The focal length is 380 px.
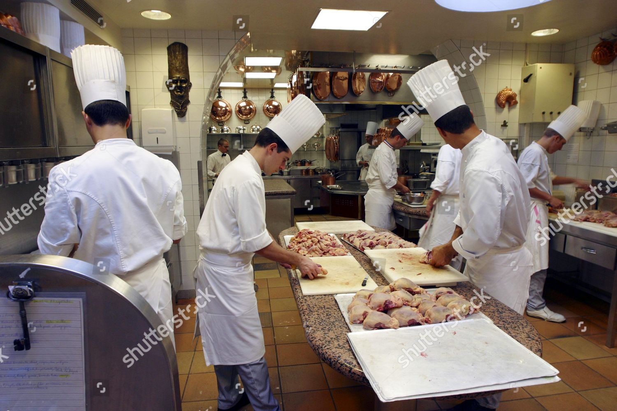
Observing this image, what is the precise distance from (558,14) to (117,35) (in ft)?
14.4

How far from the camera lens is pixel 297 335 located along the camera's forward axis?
355 centimetres

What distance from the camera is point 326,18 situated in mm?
3832

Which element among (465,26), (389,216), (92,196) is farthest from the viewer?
(389,216)

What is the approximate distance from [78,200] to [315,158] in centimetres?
929

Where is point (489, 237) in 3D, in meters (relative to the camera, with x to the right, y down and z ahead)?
(0.92, 0.16, 1.92)

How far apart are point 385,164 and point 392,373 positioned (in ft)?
13.0

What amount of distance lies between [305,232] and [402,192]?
2699 millimetres

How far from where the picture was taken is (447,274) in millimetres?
2064

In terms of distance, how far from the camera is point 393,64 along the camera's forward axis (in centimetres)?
588

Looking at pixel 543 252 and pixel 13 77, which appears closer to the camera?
pixel 13 77

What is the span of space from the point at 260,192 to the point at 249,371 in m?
1.03

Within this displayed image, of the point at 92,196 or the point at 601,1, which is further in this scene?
the point at 601,1

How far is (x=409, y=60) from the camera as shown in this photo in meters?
5.95

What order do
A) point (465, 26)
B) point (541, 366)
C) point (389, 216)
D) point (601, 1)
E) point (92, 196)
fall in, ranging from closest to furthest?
1. point (541, 366)
2. point (92, 196)
3. point (601, 1)
4. point (465, 26)
5. point (389, 216)

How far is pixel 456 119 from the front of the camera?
84.0 inches

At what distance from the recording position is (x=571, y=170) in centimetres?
483

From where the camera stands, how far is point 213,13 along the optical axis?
353 cm

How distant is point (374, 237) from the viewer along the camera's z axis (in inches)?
110

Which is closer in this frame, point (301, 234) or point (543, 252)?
point (301, 234)

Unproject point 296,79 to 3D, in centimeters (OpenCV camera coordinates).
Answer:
(-19, -195, 588)

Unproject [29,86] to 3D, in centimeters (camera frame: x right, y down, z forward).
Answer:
(-168, -72, 229)

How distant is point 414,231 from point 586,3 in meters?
3.26
